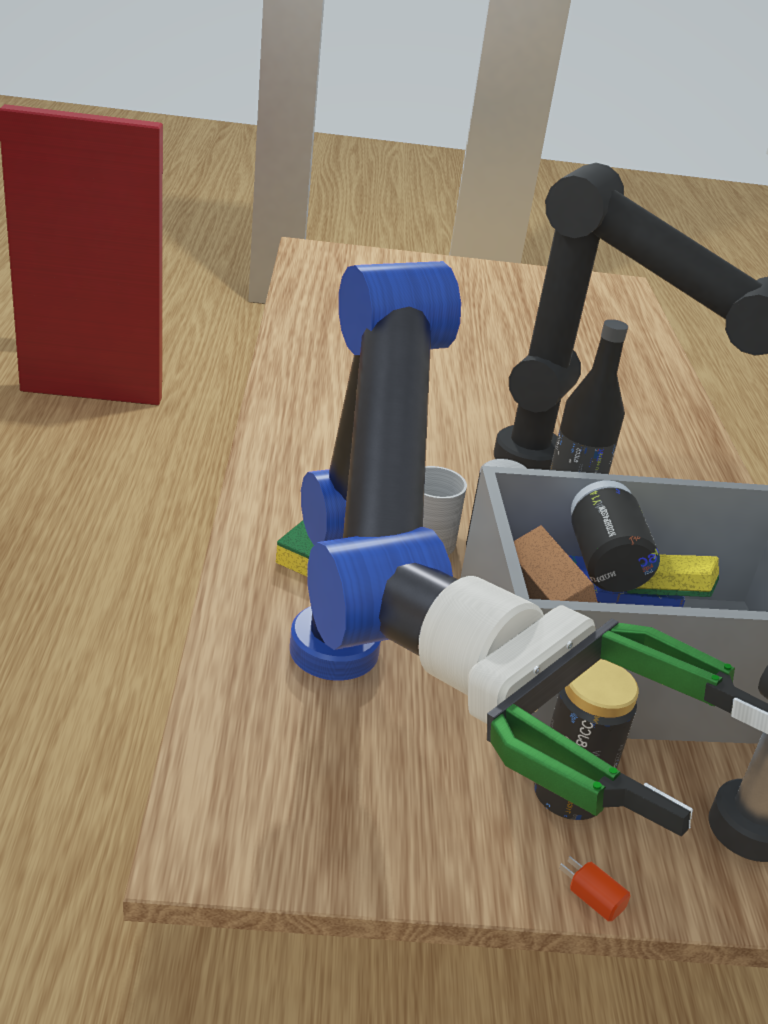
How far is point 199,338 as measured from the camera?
3266 mm

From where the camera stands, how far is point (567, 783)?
0.600 metres

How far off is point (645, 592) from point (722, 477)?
1.697 ft

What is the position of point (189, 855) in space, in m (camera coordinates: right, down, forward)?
(-0.174, 0.306, 0.972)

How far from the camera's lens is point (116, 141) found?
2515 mm

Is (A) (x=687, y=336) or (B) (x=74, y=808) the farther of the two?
(A) (x=687, y=336)

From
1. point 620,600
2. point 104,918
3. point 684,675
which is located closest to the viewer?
point 684,675

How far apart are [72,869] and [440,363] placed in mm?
1009

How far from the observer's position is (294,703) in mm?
1146

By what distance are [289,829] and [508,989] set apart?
2.477ft

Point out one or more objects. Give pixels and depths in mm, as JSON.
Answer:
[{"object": "jar", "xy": [613, 537], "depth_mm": 1146}]

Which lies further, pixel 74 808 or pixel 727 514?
pixel 74 808

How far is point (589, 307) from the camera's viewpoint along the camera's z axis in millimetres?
2166

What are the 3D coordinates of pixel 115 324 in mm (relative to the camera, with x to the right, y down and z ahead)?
(-682, -476, 2767)

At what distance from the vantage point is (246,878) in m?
0.958

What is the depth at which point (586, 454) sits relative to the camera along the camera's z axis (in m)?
1.381

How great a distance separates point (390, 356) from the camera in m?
0.872

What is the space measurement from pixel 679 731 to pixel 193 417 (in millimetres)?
1955
